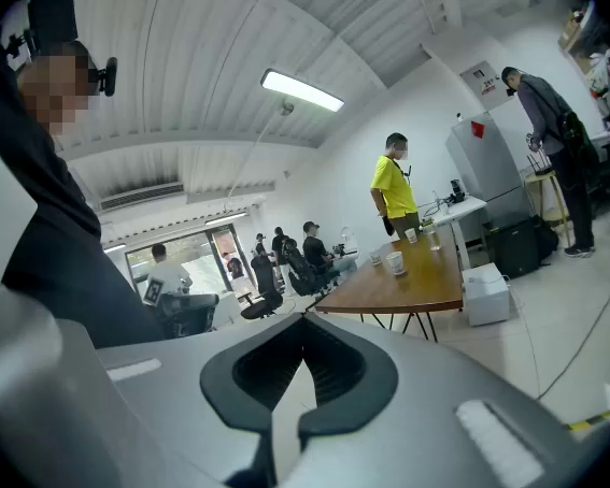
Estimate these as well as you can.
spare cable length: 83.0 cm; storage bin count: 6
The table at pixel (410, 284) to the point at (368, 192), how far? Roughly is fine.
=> They're about 2.3 m apart.
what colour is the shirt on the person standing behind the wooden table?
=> bright yellow
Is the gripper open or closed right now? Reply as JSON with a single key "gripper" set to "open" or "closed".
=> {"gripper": "closed"}
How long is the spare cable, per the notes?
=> The spare cable is 83.0 cm long.
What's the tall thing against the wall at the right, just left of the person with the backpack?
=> a refrigerator
